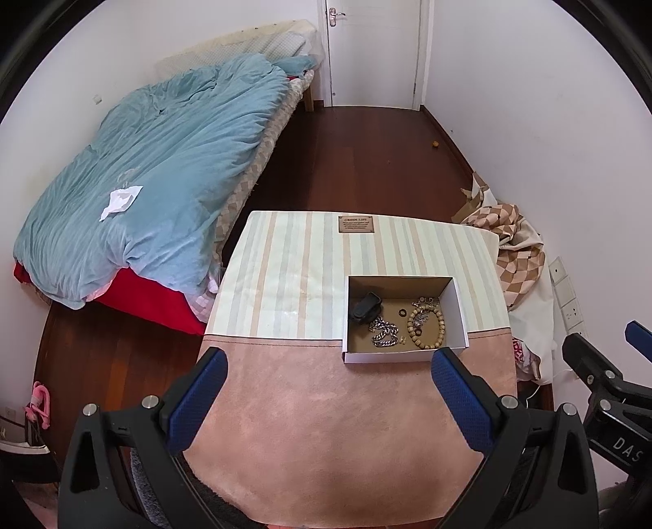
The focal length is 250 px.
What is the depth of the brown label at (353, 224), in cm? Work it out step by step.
True span ≈ 7.5 cm
Edges: (338, 224), (373, 224)
Span in the image = 373 - 338 = 35 px
Distance from the camera = focal length × true span / span in the image = 250 × 7.5 / 35 = 53.6 cm
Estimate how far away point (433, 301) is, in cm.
41.9
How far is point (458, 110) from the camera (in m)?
1.267
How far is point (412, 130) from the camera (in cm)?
169.4
